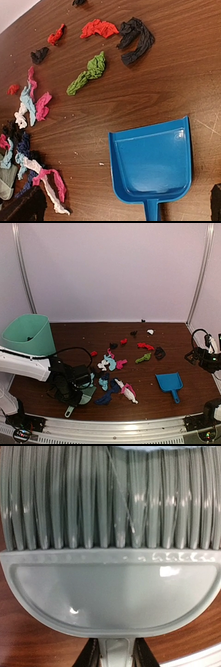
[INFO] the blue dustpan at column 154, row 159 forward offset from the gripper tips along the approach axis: 0.147m
